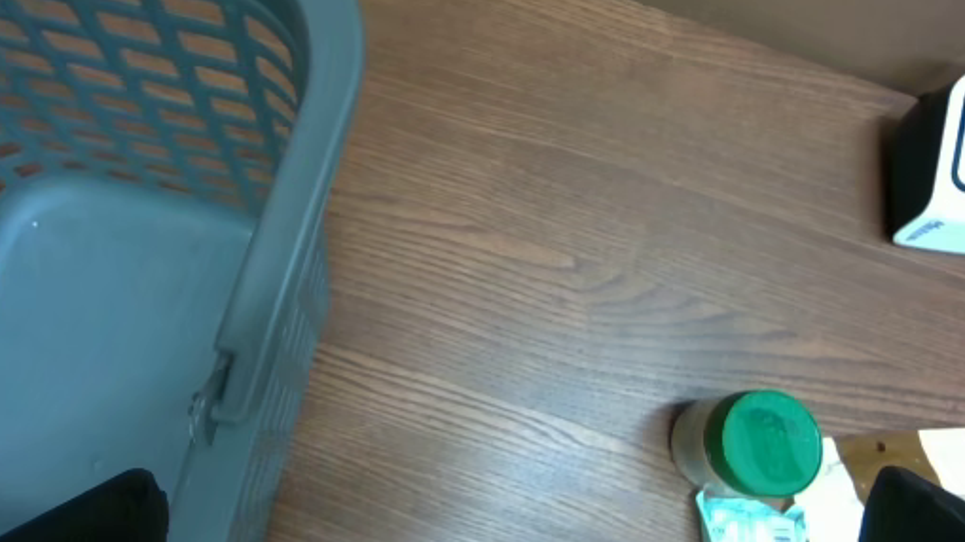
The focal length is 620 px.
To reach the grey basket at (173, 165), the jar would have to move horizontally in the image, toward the left.
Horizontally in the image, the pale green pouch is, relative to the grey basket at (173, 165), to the right.
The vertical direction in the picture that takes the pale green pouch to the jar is up.
